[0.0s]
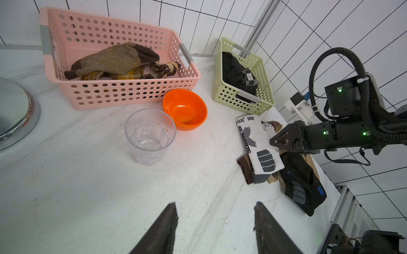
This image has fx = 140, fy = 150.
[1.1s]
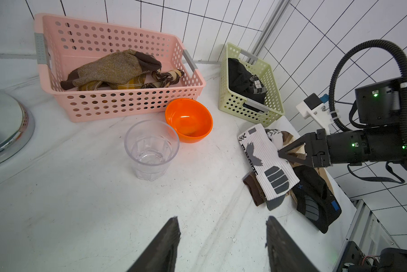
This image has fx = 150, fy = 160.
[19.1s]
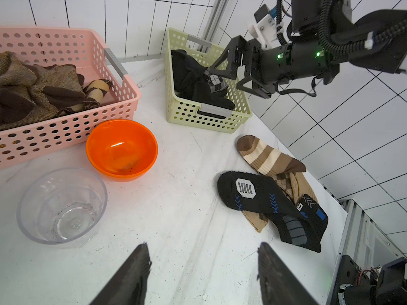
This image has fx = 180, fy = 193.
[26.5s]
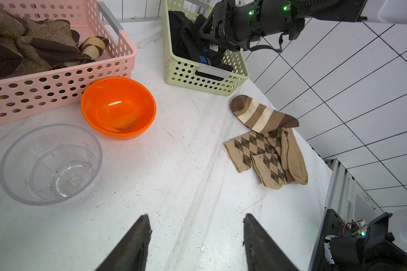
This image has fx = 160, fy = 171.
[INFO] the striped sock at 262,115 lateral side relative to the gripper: right
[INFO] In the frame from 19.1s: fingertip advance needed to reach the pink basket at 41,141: 0.189 m
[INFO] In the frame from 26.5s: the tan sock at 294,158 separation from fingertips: 0.430 m
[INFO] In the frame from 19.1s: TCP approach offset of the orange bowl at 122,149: 0.242 m
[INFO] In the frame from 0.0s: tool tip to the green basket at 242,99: 0.416 m
